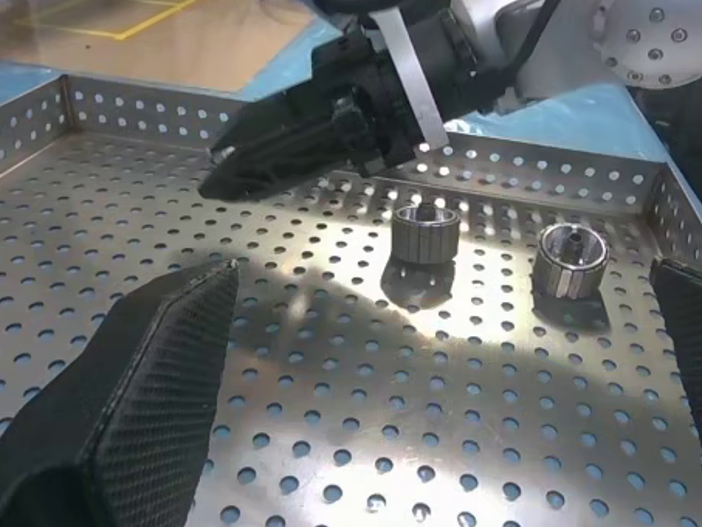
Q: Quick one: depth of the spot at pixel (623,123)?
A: 0.498 m
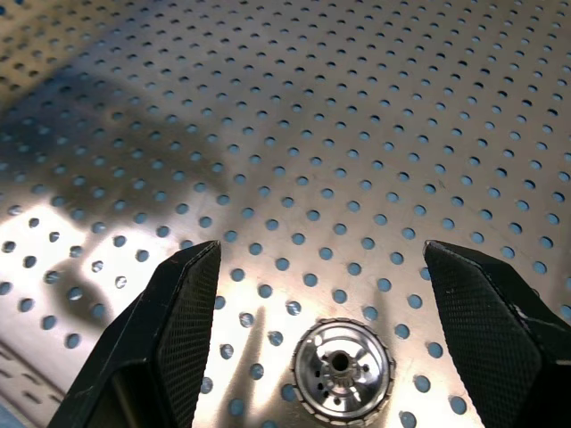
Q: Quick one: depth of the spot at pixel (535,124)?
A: 0.212 m
